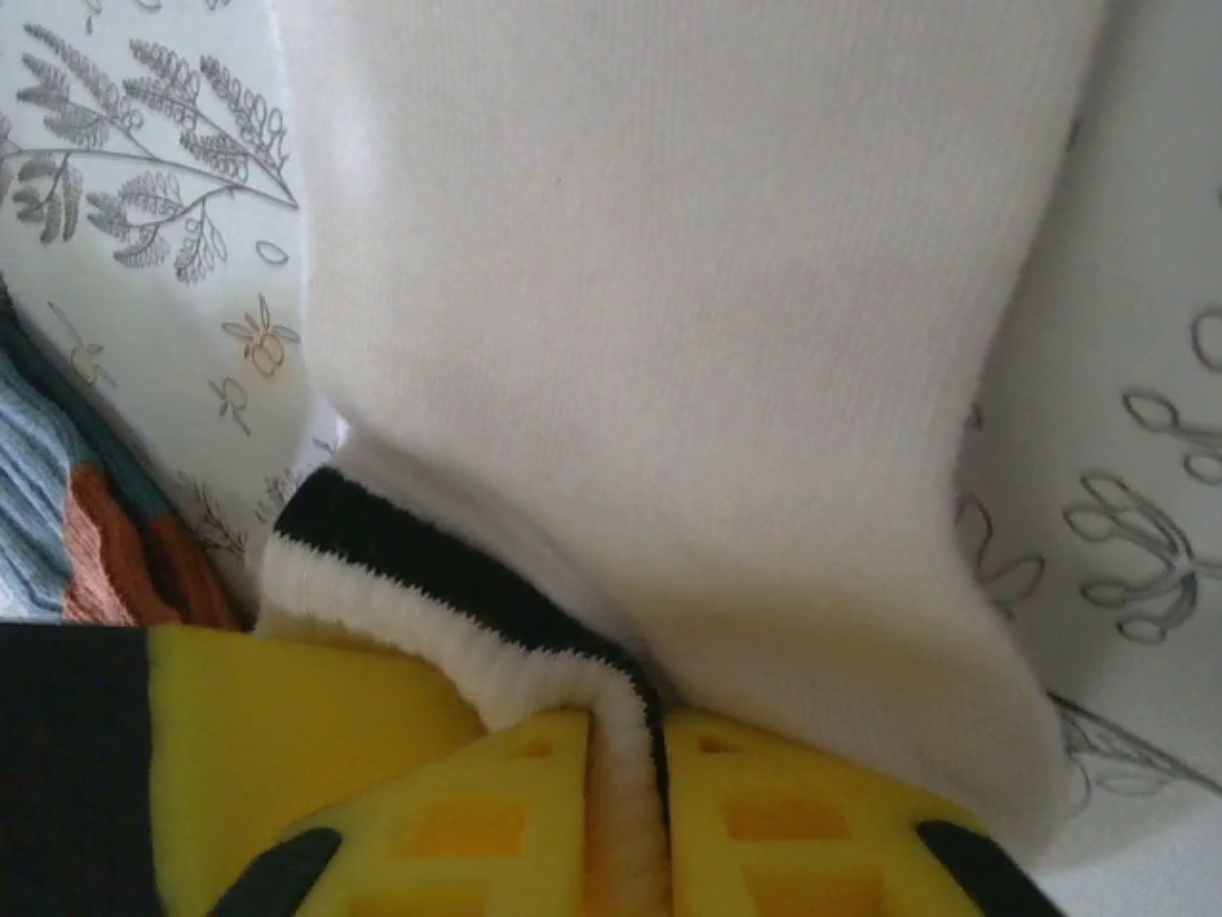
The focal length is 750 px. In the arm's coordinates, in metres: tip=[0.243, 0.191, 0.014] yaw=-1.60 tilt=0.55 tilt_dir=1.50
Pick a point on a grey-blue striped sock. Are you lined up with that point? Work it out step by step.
Grey-blue striped sock: at (67, 507)
Where the gripper would land: (626, 742)
Error right in the image ≈ -0.126 m
Error up in the image ≈ 0.003 m
Image right, in the arm's axes = (cos(yaw), sin(yaw)) = (cos(-1.60), sin(-1.60)) = (-0.029, -1.000)
Image up, in the arm's axes = (-sin(yaw), cos(yaw)) = (1.000, -0.029)
Move = error right * image right + error up * image up = -0.126 * (-0.029, -1.000) + 0.003 * (1.000, -0.029) = (0.007, 0.126) m
Goal = tip + move = (0.243, 0.191) + (0.007, 0.126) = (0.250, 0.317) m
Length of the move = sqrt(0.007^2 + 0.126^2) = 0.126 m
Lined up (within 0.02 m)? 0.126 >= 0.02, so no
